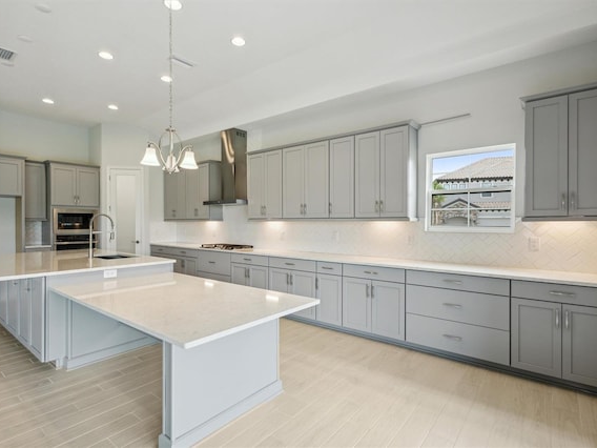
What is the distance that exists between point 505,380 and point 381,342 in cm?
118

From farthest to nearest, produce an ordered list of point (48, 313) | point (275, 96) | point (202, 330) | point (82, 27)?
point (275, 96)
point (82, 27)
point (48, 313)
point (202, 330)

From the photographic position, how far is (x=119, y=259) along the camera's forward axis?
11.5 ft

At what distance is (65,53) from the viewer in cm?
368

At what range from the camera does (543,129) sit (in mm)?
2874

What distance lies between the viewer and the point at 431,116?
3.80m

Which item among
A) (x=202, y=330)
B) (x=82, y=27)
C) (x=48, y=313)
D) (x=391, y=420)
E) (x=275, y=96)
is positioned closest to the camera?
(x=202, y=330)

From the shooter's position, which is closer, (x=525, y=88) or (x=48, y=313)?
(x=48, y=313)

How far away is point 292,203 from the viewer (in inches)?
186

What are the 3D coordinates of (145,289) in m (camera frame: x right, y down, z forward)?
(-1.18, 0.51, 2.48)

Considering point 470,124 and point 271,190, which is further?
point 271,190

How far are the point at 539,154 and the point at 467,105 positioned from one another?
38.5 inches

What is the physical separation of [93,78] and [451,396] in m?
5.43

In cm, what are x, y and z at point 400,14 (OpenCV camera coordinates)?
(96, -197, 311)

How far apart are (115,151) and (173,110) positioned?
168 cm

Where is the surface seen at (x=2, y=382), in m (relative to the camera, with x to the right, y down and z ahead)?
(-2.46, 1.31, 2.63)

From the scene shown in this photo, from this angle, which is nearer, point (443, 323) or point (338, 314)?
point (443, 323)

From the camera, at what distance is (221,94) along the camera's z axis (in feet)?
15.8

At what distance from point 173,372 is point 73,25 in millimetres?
3485

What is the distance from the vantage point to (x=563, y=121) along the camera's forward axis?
2784mm

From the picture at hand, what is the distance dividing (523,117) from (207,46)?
334 centimetres

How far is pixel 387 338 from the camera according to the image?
3.60 metres

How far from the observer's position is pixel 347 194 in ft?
13.6
